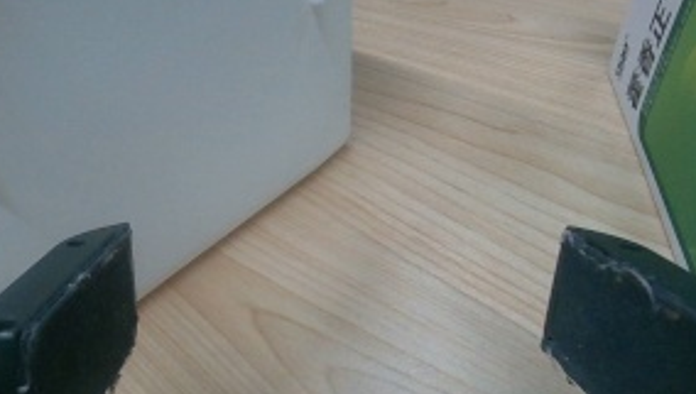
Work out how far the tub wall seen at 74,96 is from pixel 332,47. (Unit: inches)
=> 3.5 inches
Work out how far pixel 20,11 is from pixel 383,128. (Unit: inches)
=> 6.0 inches
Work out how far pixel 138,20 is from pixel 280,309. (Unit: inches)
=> 3.5 inches
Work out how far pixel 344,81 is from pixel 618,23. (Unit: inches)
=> 6.9 inches
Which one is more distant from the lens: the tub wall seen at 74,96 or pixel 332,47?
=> pixel 332,47
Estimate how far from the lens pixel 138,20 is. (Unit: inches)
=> 4.6 inches
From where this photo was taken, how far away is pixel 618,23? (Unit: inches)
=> 11.4 inches
